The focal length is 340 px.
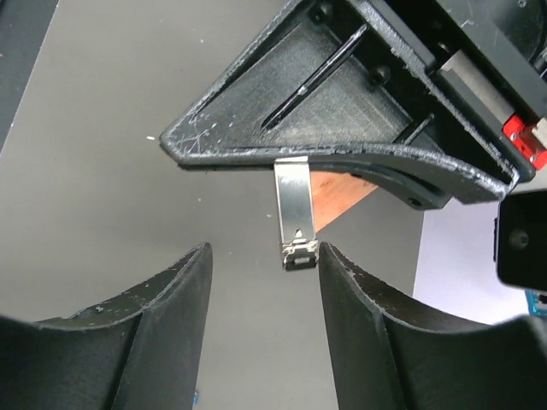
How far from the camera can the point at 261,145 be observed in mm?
119

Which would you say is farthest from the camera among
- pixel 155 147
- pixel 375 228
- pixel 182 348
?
pixel 375 228

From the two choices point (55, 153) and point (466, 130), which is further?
point (55, 153)

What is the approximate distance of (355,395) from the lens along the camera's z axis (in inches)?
3.28

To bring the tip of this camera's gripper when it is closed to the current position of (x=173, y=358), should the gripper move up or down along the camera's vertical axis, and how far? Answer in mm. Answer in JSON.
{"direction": "down", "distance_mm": 20}

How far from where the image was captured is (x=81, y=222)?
13.06 inches

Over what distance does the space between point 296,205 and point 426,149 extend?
0.174ft

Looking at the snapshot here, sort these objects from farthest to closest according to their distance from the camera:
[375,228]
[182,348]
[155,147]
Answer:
[375,228]
[155,147]
[182,348]

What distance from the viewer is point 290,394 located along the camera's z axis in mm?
490

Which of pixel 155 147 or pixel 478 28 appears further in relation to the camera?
pixel 155 147

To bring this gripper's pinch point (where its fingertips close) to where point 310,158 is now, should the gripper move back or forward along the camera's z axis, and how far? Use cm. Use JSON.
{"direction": "back", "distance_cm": 2.3}

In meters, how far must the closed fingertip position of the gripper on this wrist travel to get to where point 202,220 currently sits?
0.273

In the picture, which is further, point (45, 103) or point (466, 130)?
point (45, 103)

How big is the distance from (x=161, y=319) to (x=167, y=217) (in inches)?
12.67

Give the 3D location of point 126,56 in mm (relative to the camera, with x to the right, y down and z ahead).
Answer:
(-159, -164, 360)

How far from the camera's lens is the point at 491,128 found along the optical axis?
0.112 metres

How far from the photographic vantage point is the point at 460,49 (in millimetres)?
112

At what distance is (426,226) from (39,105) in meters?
0.691

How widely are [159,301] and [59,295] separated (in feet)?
0.980

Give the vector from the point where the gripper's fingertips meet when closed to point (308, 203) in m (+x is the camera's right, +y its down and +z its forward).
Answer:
(0.017, -0.022, -0.019)

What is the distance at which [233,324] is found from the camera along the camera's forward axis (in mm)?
433

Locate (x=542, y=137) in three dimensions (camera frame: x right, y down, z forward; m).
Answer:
(0.088, -0.023, 0.108)

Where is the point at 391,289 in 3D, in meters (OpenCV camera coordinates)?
(0.035, 0.025, 0.101)

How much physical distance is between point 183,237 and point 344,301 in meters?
0.322

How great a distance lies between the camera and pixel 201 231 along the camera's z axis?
409mm

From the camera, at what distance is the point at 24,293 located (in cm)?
30.3

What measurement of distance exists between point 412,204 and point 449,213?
59.0cm
